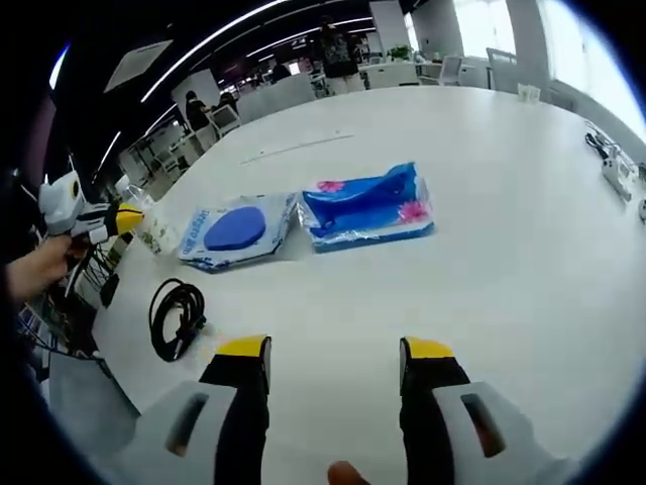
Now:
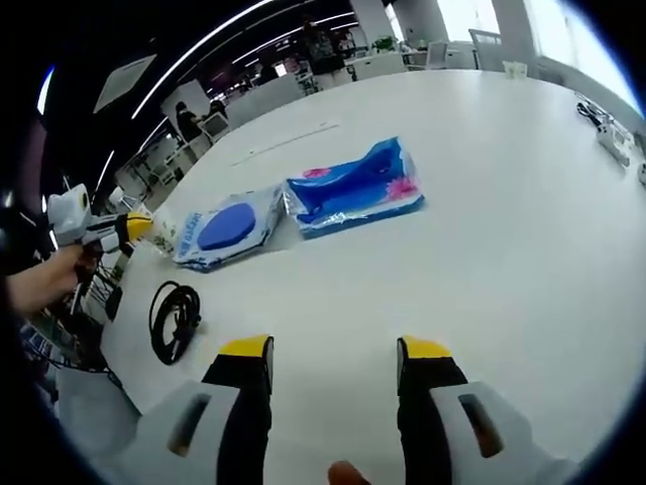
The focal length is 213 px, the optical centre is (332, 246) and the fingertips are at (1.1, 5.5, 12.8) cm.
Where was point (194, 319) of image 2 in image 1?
[199, 320]
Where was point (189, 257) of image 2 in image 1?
[194, 255]
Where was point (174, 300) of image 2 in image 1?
[176, 297]
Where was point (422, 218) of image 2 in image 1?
[432, 241]
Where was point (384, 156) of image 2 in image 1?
[399, 179]
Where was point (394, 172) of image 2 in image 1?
[406, 194]
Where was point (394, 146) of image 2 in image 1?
[410, 170]
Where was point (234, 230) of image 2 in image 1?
[244, 234]
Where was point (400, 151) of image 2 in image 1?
[415, 176]
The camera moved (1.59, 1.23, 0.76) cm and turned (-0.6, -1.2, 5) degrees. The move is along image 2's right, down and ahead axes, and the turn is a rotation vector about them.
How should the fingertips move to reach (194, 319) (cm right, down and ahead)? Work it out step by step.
Same point in image 1: (199, 320)
Lens distortion: too large to triangulate
Estimated depth: about 18.2 cm
Right of the camera: about -14.7 cm
Down from the camera: about 7.8 cm
Offset = (right, down, depth) - fingertips = (-14.7, 7.8, 18.2) - (1.1, 5.5, 12.8) = (-15.8, 2.3, 5.4) cm
Would the fingertips close on that exact spot? no
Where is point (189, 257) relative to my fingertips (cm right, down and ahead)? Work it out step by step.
Same point in image 1: (194, 255)
Lens distortion: too large to triangulate
Estimated depth: about 26.6 cm
Right of the camera: about -21.4 cm
Down from the camera: about 1.6 cm
Offset = (right, down, depth) - fingertips = (-21.4, 1.6, 26.6) - (1.1, 5.5, 12.8) = (-22.5, -3.9, 13.8) cm
Would the fingertips close on that exact spot? no
